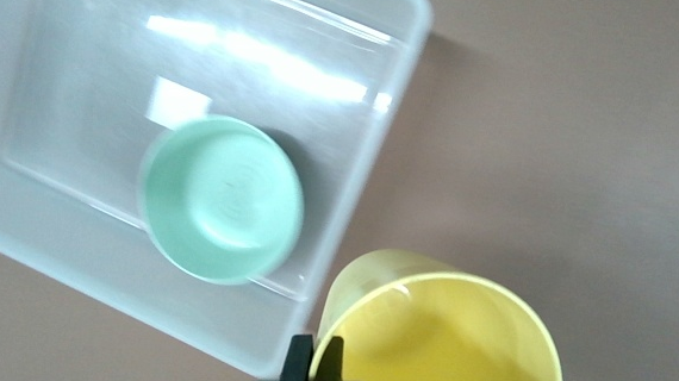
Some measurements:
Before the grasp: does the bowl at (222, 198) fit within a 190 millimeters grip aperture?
Yep.
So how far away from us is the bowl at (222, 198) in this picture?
Approximately 377 millimeters.
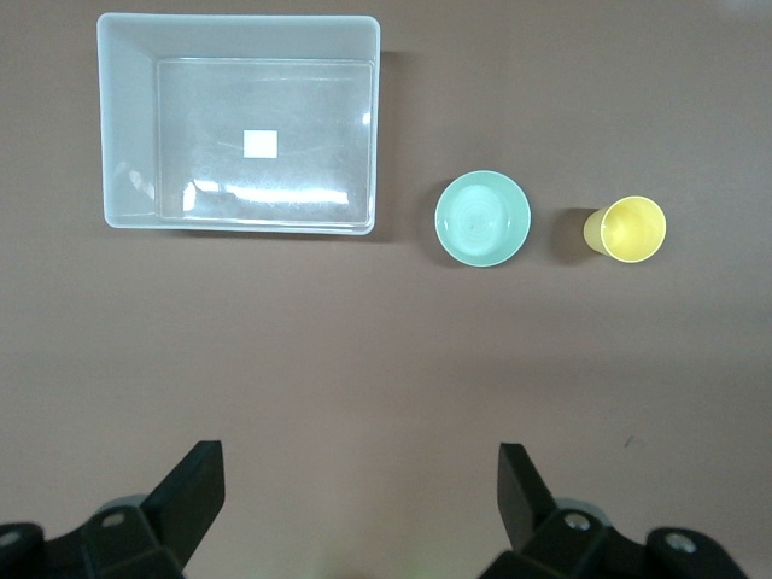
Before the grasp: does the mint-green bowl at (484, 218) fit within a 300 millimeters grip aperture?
Yep.
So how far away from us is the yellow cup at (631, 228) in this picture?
Approximately 592 millimeters.
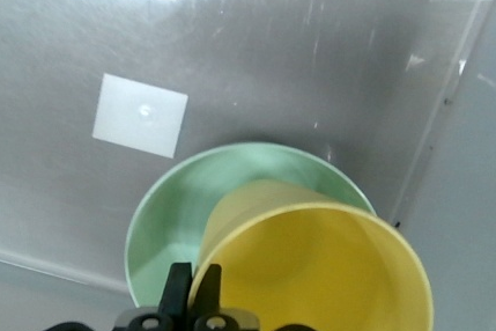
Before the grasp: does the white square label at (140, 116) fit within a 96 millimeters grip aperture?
Yep.
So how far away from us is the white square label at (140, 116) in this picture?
Approximately 240 millimeters.
